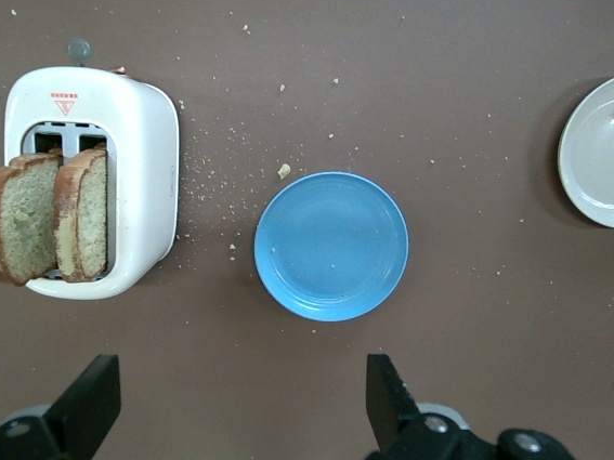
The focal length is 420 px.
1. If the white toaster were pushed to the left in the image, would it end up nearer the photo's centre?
no
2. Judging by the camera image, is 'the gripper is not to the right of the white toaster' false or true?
false
